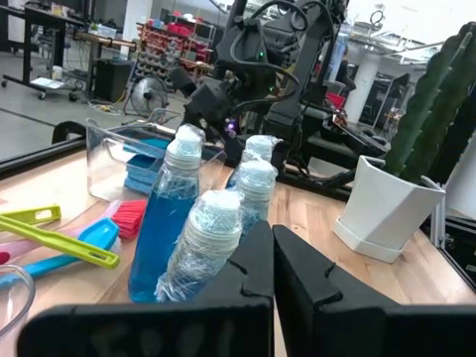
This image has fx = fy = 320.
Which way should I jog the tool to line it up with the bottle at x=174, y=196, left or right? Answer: In the photo, the bottle at x=174, y=196 is found to the left of the gripper.
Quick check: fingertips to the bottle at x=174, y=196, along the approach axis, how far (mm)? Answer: Counting only the direction the gripper points, the bottle at x=174, y=196 is ahead of the jaw tips by 168 millimetres.
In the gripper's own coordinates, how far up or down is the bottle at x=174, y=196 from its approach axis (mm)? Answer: The gripper's vertical error to the bottle at x=174, y=196, expressed in its own frame, is 55 millimetres down.
